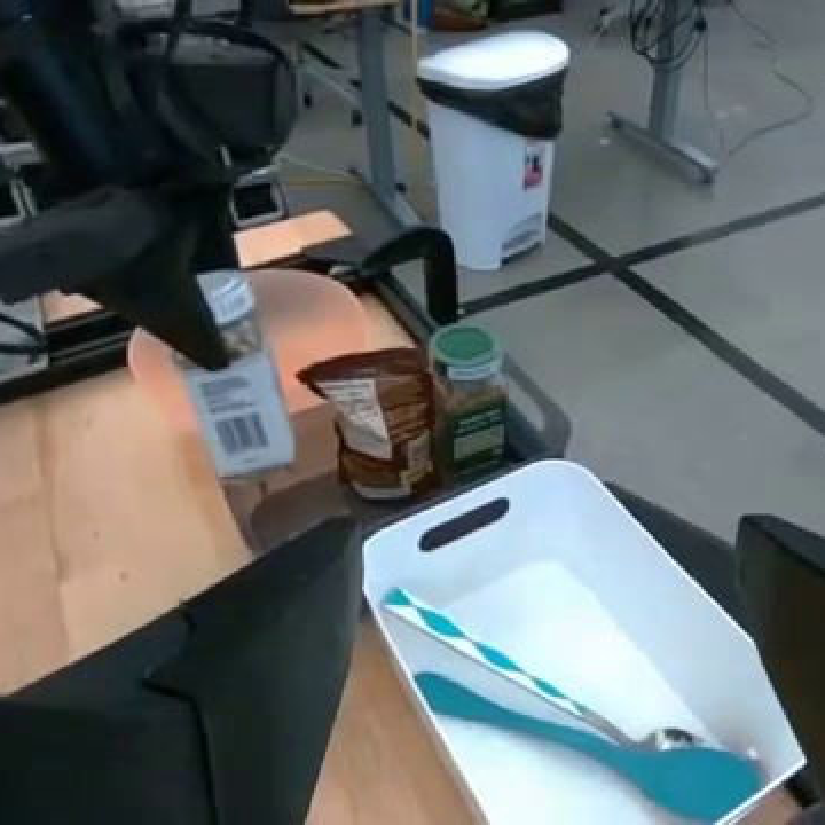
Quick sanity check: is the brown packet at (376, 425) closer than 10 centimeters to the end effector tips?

no

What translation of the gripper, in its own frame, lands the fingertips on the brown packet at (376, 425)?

left 7.1 centimeters, then down 10.7 centimeters, then forward 32.5 centimeters

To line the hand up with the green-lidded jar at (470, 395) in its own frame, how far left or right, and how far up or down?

left 1.4 centimeters, then down 9.1 centimeters

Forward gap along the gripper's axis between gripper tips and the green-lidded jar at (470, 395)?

33.3 centimeters

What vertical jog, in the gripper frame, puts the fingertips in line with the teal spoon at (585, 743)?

down 22.1 centimeters

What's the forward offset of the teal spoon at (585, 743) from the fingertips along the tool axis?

18.7 centimeters

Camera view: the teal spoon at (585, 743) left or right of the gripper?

right

